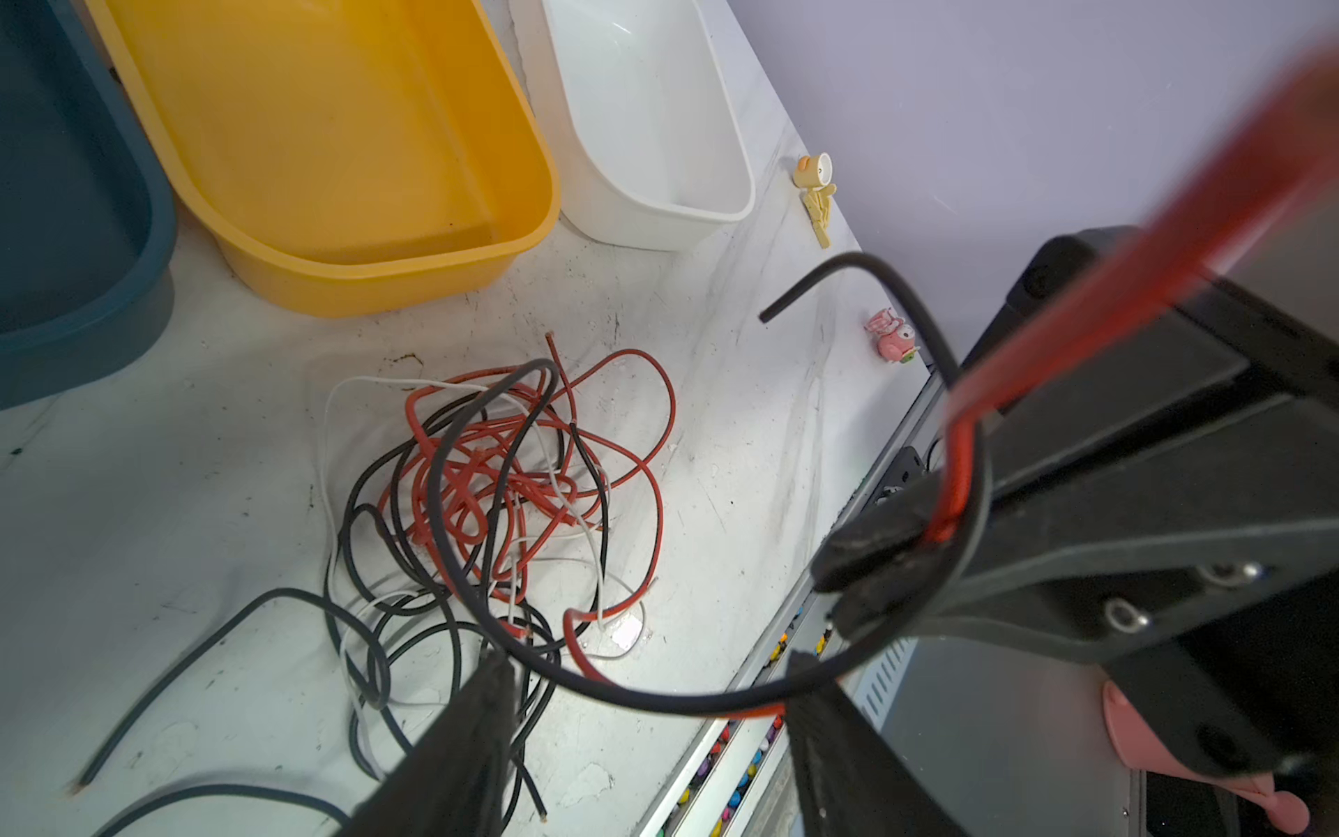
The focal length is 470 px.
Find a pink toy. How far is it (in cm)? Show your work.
Position in the image: (894, 340)
Endpoints: (873, 316), (907, 358)
Size in the image = √((907 - 873)² + (358 - 316)²) = 54 px
Actual size ≈ 5.7 cm
Depth = focal length · actual size / size in the image = 470 · 5.7 / 54 = 49.6 cm
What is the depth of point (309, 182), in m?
0.251
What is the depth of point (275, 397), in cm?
22.0
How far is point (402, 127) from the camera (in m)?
0.290
